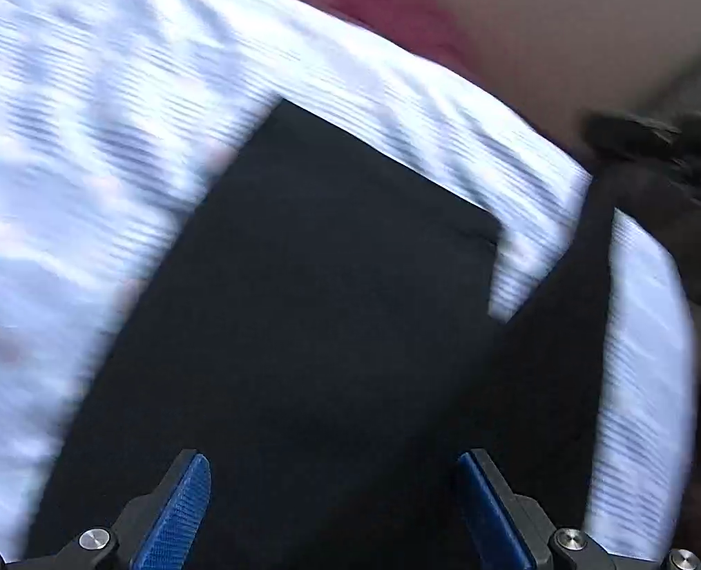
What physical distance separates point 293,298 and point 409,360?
0.07 m

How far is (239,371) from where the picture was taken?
0.621 feet

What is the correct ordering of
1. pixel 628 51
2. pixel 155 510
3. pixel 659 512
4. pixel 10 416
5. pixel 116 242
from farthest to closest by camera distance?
pixel 628 51, pixel 659 512, pixel 116 242, pixel 10 416, pixel 155 510

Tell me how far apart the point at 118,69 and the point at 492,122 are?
0.957 ft

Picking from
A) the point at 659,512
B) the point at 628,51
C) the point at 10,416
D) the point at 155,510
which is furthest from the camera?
the point at 628,51

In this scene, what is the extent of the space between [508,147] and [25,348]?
35.8 cm

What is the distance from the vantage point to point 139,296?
0.609 ft

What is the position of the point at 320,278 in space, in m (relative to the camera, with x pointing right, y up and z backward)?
(-0.016, 0.004, -0.219)

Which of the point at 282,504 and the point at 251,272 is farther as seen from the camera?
the point at 251,272

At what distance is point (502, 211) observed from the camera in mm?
290

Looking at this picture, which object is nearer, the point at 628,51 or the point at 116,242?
the point at 116,242

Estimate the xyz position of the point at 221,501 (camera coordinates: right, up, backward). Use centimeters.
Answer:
(-5.8, -9.5, -16.5)

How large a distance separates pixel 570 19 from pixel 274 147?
3.317 feet

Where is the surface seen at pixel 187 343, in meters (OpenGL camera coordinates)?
(-0.076, -0.026, -0.186)

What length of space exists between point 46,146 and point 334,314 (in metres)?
0.20

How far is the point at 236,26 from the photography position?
282 mm

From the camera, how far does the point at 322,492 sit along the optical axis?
0.18 metres

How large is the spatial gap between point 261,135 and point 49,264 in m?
0.14

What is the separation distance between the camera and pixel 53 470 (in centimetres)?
14.3

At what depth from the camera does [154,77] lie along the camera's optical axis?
0.782ft

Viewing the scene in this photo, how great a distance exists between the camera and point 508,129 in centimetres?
33.5

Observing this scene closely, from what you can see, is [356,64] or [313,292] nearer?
[313,292]

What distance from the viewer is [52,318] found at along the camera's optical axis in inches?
6.60
